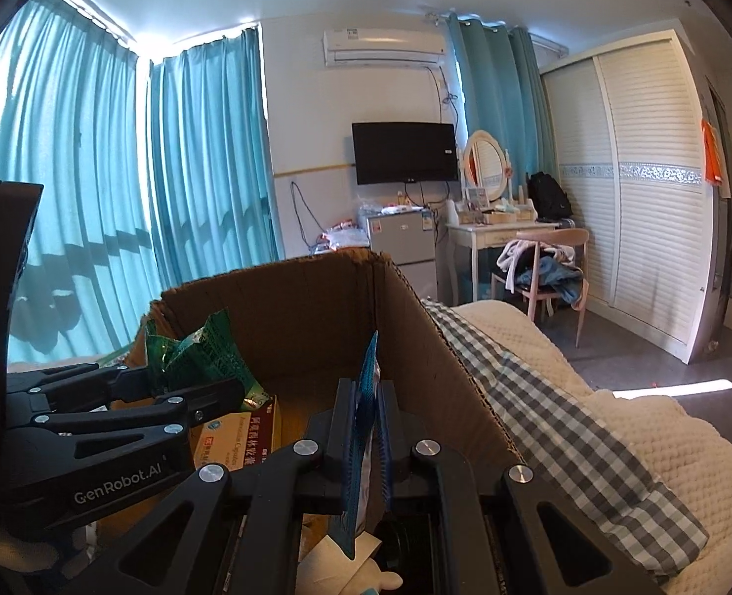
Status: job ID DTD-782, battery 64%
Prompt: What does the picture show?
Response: Black grippers are holding packets over an open cardboard box in a sunlit bedroom with a TV, a desk and a wardrobe.

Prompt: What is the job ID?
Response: The job ID is DTD-782.

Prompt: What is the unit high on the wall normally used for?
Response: Cooling or heating the room

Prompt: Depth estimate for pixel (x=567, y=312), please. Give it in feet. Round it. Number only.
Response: 7

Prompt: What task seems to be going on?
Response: Handling packets at a cardboard box

